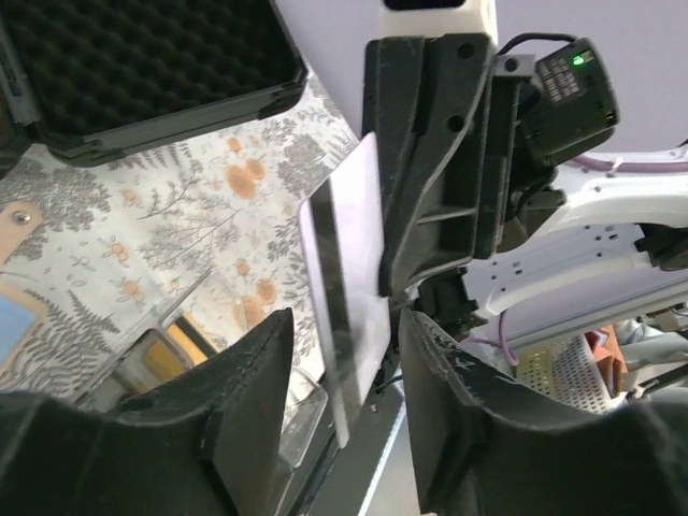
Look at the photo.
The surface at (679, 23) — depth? 63.4 cm
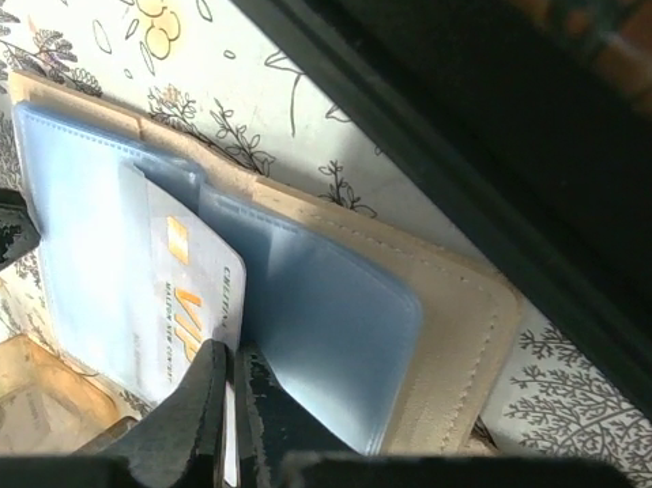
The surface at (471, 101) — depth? 4.8 cm
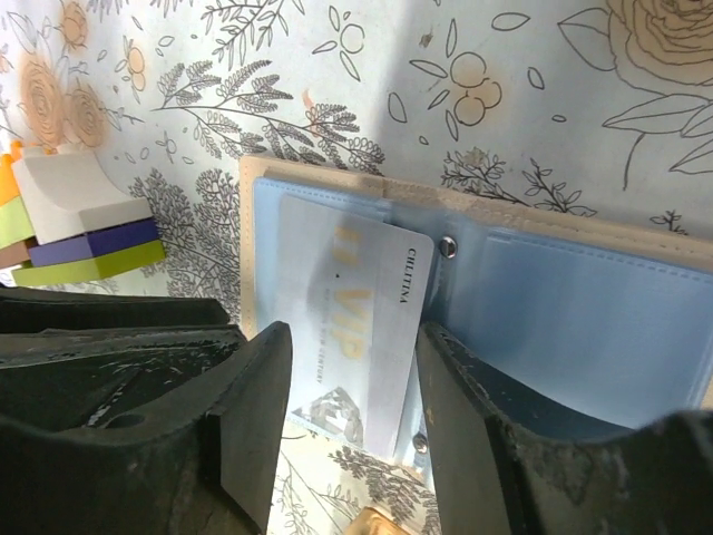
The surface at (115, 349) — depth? 14.4 cm
